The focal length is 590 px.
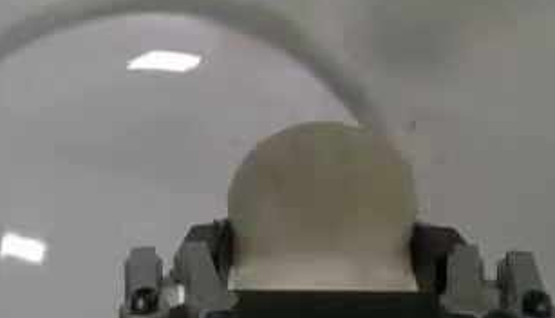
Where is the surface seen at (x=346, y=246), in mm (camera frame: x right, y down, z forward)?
(24, 30, 213)

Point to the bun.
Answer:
[319, 199]

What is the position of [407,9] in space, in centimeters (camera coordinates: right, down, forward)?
(9.1, -10.4, 40.2)

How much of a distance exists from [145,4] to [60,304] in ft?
0.616

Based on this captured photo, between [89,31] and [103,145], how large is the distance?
70mm

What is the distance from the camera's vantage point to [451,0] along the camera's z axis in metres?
0.407

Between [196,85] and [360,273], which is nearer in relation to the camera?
[360,273]

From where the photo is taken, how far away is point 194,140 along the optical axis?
37.7 centimetres

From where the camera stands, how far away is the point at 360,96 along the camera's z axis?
382mm

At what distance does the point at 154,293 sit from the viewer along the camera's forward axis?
159 mm

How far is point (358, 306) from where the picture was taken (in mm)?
157

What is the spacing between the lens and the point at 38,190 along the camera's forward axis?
0.361 meters

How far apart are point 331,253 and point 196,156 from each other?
0.596 ft

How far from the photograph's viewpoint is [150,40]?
1.186 feet

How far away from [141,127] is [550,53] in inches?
11.58

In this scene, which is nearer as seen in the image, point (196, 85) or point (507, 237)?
point (196, 85)

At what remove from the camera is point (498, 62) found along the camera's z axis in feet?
1.363

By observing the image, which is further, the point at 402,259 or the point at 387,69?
the point at 387,69
